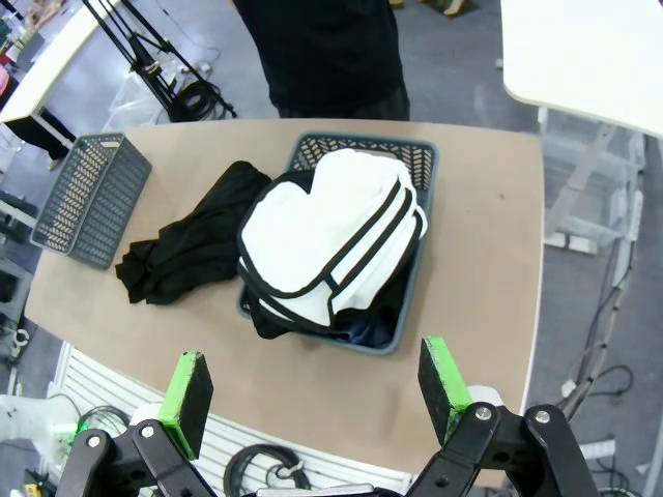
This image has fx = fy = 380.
To back away from the grey basket at x=65, y=223, should the gripper move toward the right or left side of the image?
right
Measuring x from the photo's centre, increasing to the left, is the black garment at x=194, y=253's horizontal error negative or positive?
positive
Is the grey basket at x=65, y=223's pixel x-coordinate greater than half the image width?
no
